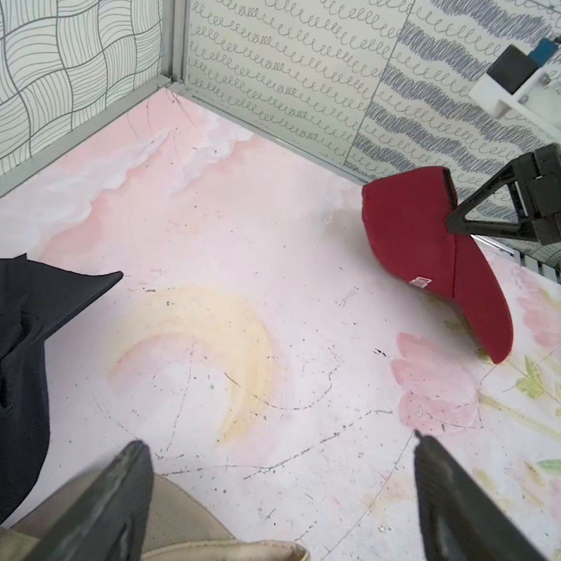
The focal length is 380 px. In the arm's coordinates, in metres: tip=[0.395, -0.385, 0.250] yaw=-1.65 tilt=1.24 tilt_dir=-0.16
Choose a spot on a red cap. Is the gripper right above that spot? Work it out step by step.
Red cap: pixel (410, 201)
Going straight down, the gripper lands at: (221, 548)
Offset right in the picture: about 0.162 m
Offset up in the picture: about 0.270 m
Picture right, in the arm's axes = (cos(yaw), sin(yaw)) = (cos(-1.65), sin(-1.65)) = (-0.079, -0.997)
Picture up, in the arm's axes = (-sin(yaw), cos(yaw)) = (0.997, -0.079)
Move = offset right * picture right + offset up * picture up = 0.162 * (-0.079, -0.997) + 0.270 * (0.997, -0.079) = (0.256, -0.183) m
Target = tip + move = (0.395, -0.385) + (0.256, -0.183) = (0.651, -0.568) m
Length of the move = sqrt(0.256^2 + (-0.183)^2) = 0.315 m
Lined up (within 0.02 m)? 0.315 >= 0.02, so no
